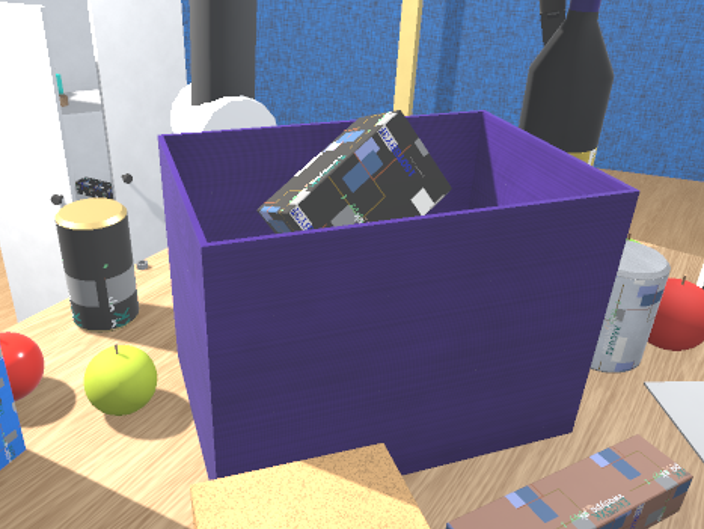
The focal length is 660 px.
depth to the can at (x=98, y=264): 61 cm.
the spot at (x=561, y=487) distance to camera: 46 cm.
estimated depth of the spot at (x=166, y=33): 171 cm.
